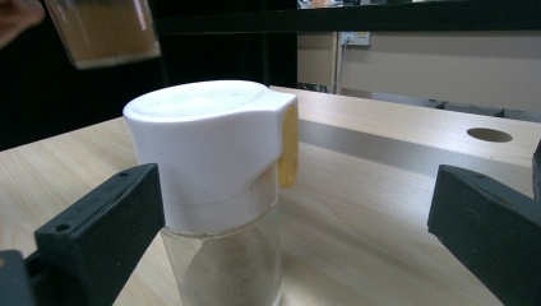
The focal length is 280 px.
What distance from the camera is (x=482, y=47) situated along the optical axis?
1327 mm

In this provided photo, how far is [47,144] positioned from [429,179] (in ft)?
1.855

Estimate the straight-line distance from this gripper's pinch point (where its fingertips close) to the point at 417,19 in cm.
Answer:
13.5

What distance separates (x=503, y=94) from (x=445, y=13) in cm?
159.1

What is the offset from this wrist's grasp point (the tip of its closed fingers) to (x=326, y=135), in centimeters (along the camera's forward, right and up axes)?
(30.4, 7.5, 3.2)

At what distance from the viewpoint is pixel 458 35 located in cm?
136.7

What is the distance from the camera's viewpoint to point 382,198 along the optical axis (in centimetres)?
27.0

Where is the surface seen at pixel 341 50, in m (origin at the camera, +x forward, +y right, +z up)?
(1.759, 0.453, 0.651)

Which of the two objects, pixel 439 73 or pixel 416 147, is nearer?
pixel 416 147

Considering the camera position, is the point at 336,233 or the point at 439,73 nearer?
the point at 336,233

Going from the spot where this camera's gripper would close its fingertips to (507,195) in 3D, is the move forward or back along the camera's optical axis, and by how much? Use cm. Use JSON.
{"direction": "back", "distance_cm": 4.4}

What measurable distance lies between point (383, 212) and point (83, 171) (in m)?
0.372

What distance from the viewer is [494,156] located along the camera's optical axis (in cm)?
33.2

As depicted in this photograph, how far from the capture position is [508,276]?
0.067 meters

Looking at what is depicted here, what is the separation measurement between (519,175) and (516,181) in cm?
1.2

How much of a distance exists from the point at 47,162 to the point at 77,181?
0.097 meters

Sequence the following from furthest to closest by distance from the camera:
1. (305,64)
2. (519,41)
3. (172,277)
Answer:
(305,64) → (519,41) → (172,277)

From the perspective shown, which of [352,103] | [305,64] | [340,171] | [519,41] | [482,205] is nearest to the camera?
[482,205]

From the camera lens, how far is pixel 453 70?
4.713 feet

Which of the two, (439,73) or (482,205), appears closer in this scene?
(482,205)

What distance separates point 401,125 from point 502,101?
1.333m

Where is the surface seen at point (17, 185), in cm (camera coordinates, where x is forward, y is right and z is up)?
(34.3, -31.5, -4.1)

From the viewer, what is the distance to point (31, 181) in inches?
13.76

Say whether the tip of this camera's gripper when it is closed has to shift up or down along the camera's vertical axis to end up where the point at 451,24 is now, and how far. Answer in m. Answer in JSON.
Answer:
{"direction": "up", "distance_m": 0.081}

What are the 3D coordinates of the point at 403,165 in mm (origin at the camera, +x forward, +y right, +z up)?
(326, 158, -15)

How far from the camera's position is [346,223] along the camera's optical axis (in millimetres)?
240

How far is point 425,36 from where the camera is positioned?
4.771ft
